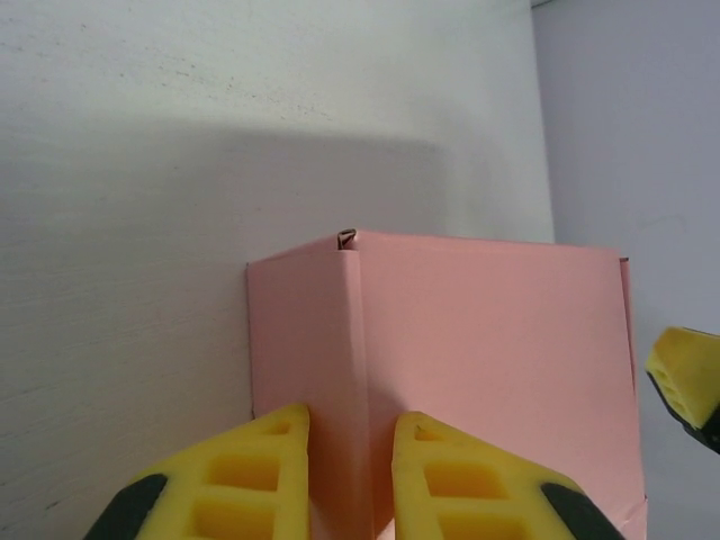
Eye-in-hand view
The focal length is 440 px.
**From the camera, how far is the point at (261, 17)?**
The distance from the camera to the point at (261, 17) is 5.0in.

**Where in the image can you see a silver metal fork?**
I can't spot any silver metal fork.

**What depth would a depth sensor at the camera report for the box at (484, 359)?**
Seen from the camera, the box at (484, 359) lies at a depth of 4.0in.

